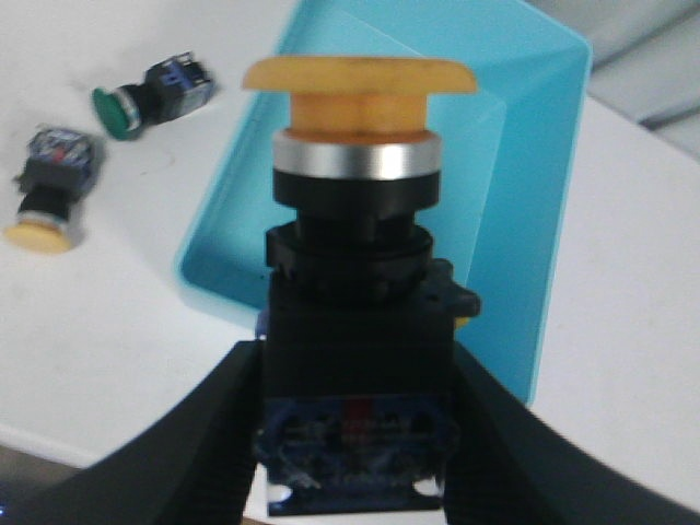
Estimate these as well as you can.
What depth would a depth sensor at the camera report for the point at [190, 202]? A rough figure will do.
0.41 m.
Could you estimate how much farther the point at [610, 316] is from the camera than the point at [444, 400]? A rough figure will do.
0.43 m.
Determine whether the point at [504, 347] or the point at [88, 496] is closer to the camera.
The point at [88, 496].
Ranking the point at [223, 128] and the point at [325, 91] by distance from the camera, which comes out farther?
The point at [223, 128].
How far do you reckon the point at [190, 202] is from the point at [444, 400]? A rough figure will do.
0.34 m.
